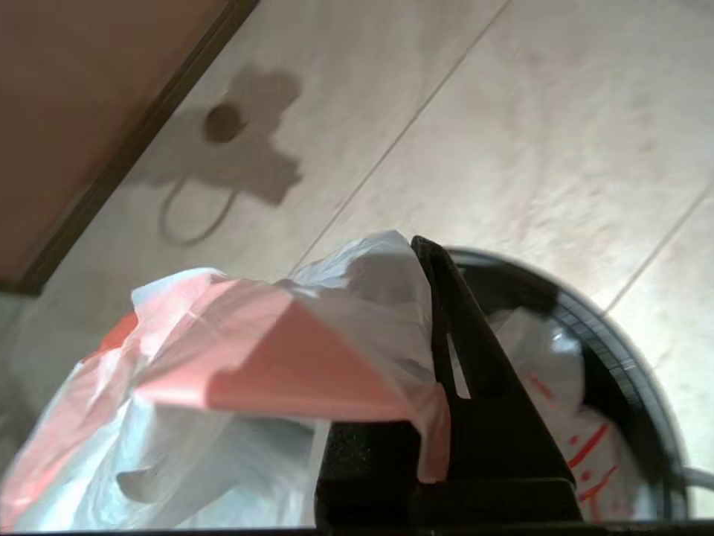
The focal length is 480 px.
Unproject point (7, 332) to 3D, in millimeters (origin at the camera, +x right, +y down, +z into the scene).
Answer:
(-482, 89, 678)

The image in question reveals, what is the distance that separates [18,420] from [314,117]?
55.3cm

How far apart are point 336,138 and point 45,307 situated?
1.494 feet

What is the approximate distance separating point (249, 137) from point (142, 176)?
15.9 centimetres

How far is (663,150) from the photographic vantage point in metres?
0.497

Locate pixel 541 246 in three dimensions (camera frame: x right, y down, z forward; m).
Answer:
(0.201, -0.024, 0.520)

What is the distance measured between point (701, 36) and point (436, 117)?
0.966 feet

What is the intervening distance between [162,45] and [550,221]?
21.48 inches

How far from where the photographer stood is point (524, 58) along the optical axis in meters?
0.571

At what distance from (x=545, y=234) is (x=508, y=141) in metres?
0.119

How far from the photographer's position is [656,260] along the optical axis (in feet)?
1.576

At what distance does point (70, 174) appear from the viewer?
26.15 inches

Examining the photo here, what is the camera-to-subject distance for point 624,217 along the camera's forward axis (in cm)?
49.8

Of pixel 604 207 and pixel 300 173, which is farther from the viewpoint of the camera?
pixel 300 173

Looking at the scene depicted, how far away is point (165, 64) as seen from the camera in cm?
67.0

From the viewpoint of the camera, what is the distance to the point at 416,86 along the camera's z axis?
61.0cm

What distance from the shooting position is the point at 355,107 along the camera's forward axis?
24.42 inches

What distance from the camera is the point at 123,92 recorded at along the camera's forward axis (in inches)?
25.54

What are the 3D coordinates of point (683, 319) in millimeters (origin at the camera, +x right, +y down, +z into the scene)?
(323, 51, 463)

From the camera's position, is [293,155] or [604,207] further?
[293,155]

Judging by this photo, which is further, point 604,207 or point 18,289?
point 18,289
